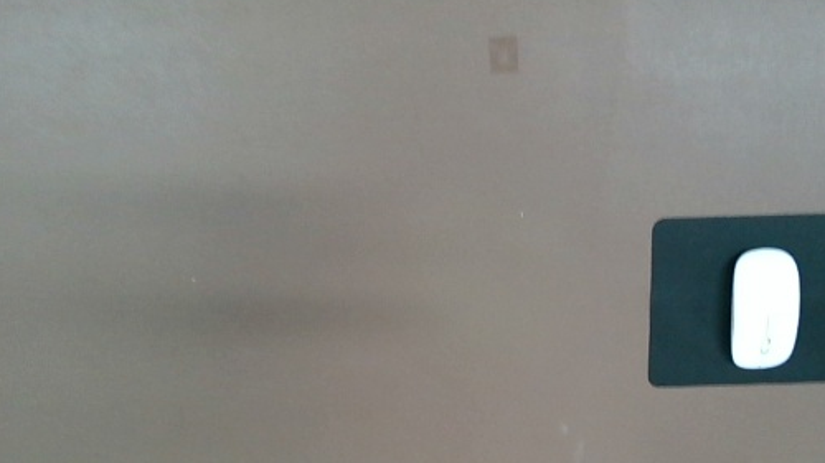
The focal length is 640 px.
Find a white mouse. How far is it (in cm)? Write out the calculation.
Position in the image: (766, 308)
Edges: (765, 247), (765, 368)
Apparent size = 368 - 247 = 121 px
Actual size: about 11.1 cm
Depth = focal length * actual size / apparent size = 640 * 11.1 / 121 = 58.7 cm
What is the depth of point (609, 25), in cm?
52.5
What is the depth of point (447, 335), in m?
0.60
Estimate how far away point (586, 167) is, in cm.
55.5
